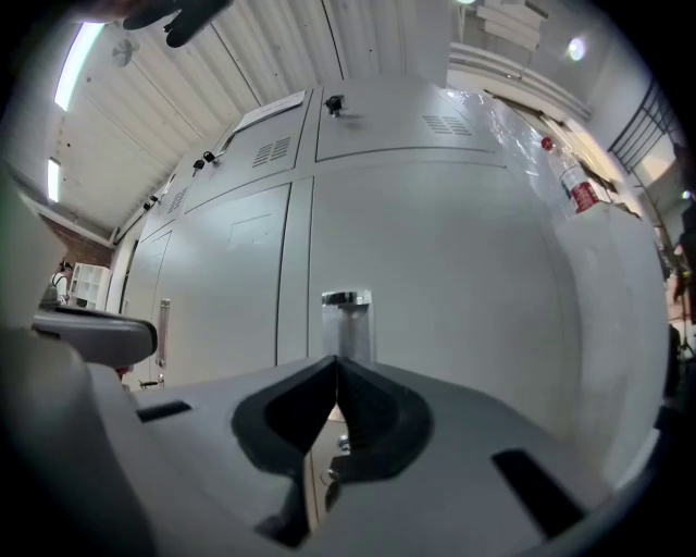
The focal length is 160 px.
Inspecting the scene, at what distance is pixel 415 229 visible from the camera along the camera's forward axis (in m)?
0.14

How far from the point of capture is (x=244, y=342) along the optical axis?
5.63 inches

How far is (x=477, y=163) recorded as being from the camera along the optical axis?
0.473ft

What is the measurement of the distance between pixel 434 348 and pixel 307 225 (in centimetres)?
16.0

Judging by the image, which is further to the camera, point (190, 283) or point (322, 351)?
point (190, 283)

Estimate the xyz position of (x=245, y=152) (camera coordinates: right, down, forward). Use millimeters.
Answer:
(-187, -246, 250)

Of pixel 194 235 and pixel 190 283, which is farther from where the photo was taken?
pixel 194 235

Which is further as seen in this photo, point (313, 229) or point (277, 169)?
point (277, 169)

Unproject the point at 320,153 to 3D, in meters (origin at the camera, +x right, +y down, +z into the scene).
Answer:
(-0.028, -0.170, 0.194)

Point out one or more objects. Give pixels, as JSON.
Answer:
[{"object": "short bright chrome pull handle", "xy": [347, 317]}]

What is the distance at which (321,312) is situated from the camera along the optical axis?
0.445 feet

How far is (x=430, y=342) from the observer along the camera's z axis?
4.42 inches

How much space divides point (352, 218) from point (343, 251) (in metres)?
0.04

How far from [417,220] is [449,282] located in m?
0.06

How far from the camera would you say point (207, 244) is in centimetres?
19.4

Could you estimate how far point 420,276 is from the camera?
0.417 feet

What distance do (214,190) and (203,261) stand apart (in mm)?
148

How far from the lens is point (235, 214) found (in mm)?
196
